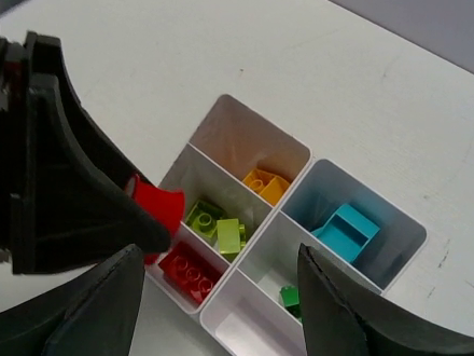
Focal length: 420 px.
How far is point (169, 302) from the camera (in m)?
0.409
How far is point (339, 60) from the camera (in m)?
0.524
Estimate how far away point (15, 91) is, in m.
0.190
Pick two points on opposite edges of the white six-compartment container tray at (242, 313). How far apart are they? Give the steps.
True size ≈ 15.8 cm
Opposite edges: (197, 321), (329, 161)
Apparent size = √((329 − 197)² + (321 − 161)²) = 207 px
